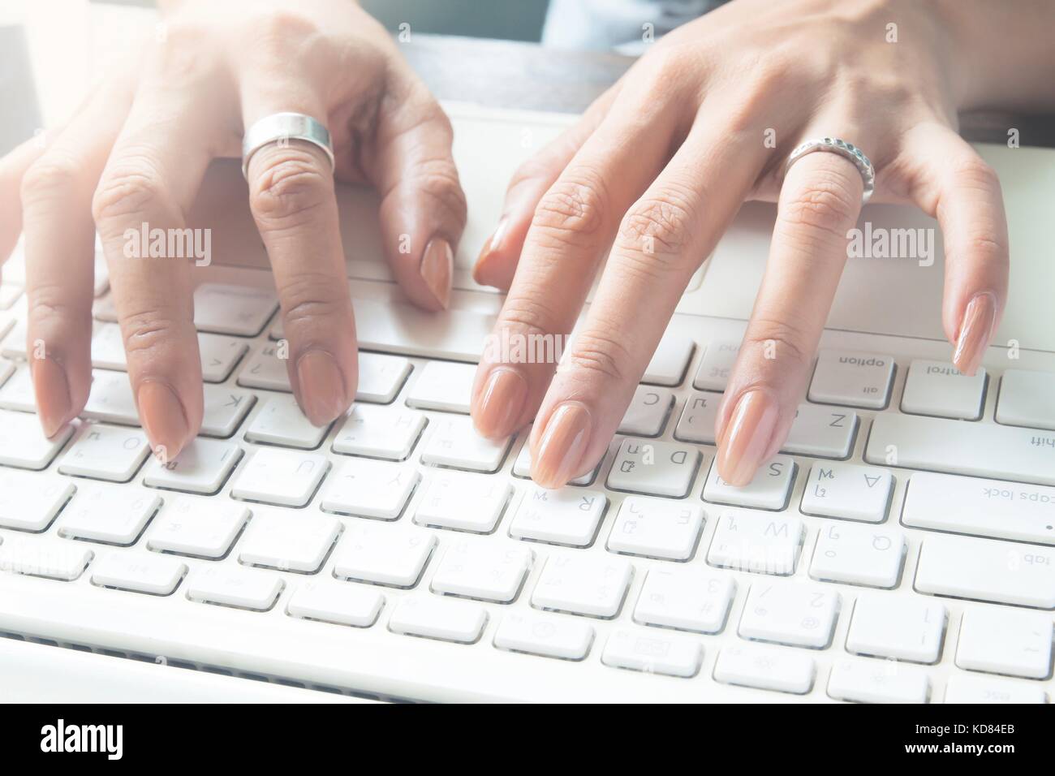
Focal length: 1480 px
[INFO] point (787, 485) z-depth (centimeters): 27.1
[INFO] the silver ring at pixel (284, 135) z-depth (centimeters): 34.9
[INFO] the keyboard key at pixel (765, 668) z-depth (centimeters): 24.0
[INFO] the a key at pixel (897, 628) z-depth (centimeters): 24.3
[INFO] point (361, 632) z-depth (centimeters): 25.5
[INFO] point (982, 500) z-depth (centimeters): 26.5
